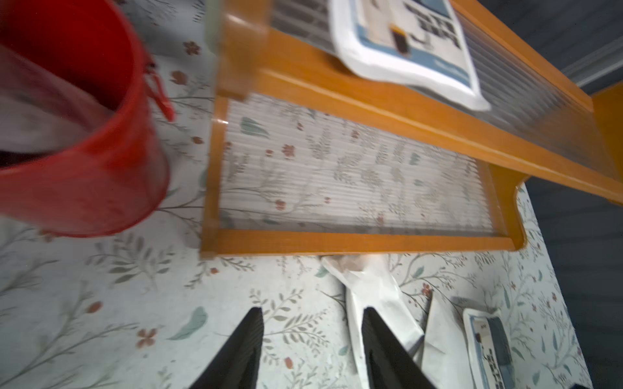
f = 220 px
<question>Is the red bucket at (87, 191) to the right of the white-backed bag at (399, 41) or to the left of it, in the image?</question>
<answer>left</answer>
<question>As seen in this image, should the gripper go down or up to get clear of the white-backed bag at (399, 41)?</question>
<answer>down</answer>
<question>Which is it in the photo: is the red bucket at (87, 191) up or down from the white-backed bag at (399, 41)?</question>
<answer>down</answer>
